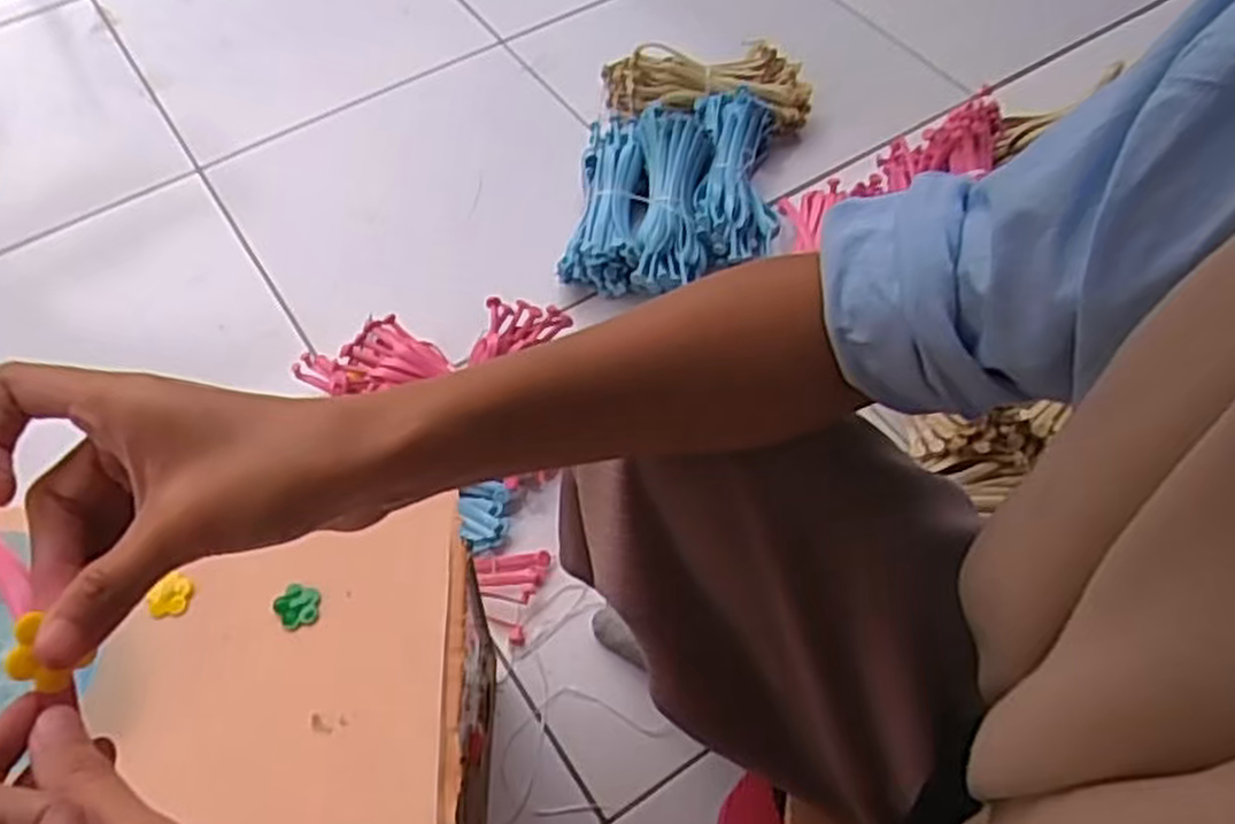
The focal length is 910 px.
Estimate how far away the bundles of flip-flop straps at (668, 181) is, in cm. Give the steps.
Edge pixels: (574, 229), (779, 229)
Physical span ≈ 20.9 cm
Span in the image = 779 - 574 = 205 px
Depth = focal length · physical span / span in the image = 910 · 20.9 / 205 = 92.8 cm
